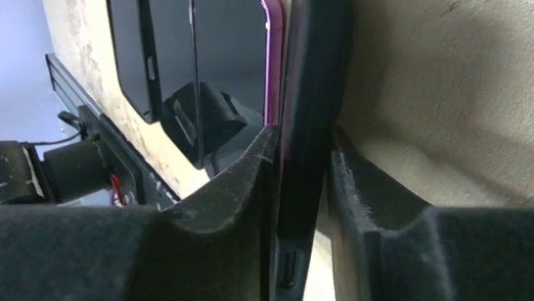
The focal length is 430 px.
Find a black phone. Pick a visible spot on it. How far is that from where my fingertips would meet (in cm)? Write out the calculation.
Where the fingertips would meet: pixel (303, 131), depth ≈ 15.0 cm
Black phone: pixel (322, 19), depth ≈ 10.8 cm
Ahead = object depth − fingertip depth = 10.8 − 15.0 = -4.2 cm
Right of the fingertips ≈ 0.5 cm
Down from the fingertips ≈ -3.2 cm
Distance = √(ahead² + right² + down²) = √((-4.2)² + 0.5² + (-3.2)²) = 5.3 cm
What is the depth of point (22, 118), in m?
0.69
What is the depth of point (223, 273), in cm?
6.1
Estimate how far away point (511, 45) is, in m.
0.12
